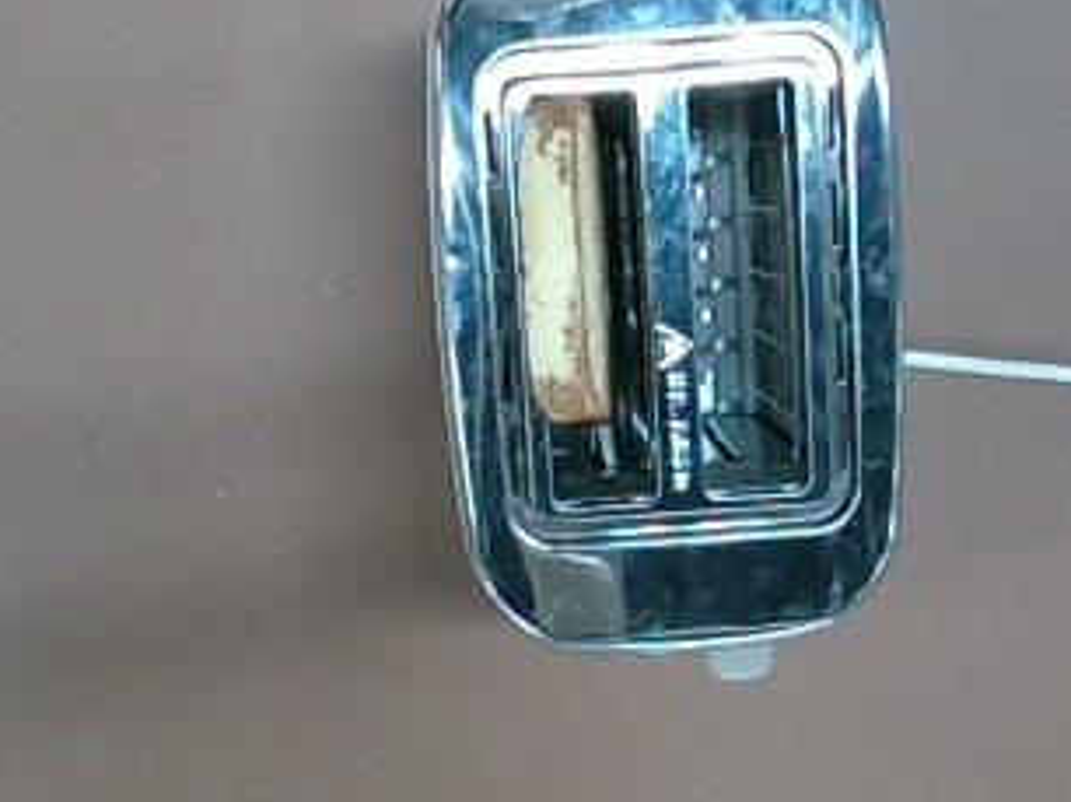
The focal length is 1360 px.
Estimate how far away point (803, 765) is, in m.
0.670
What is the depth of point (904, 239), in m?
0.629
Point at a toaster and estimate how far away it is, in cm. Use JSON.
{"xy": [656, 85], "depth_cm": 44.1}
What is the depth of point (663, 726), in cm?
66.7
